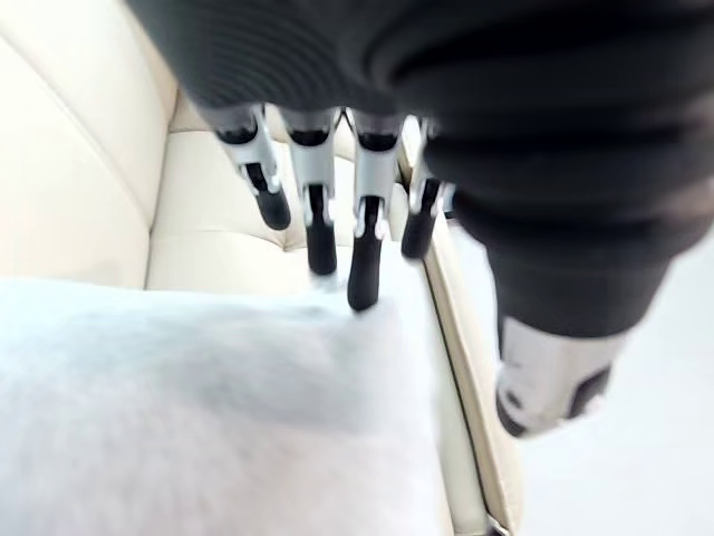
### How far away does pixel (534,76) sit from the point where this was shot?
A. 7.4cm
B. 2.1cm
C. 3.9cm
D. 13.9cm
C.

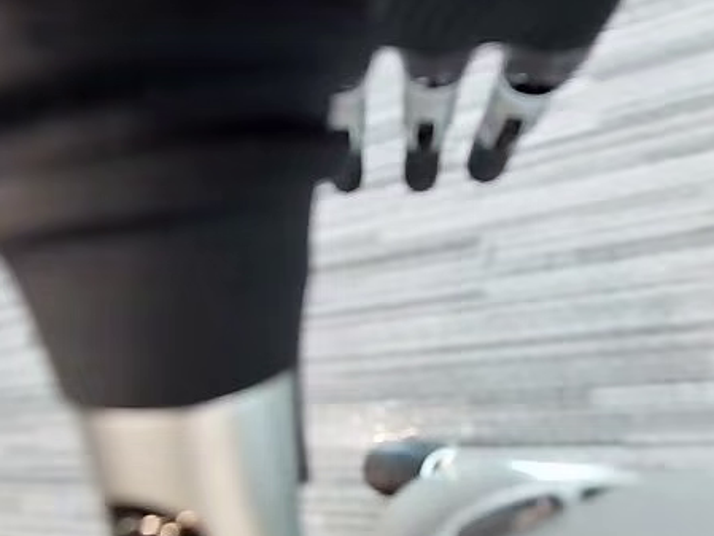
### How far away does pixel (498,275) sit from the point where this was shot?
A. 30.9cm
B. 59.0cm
B.

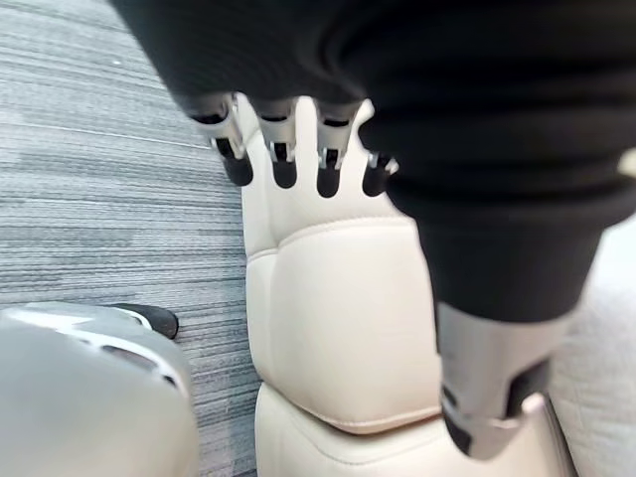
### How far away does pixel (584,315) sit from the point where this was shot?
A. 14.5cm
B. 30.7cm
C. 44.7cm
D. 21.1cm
B.

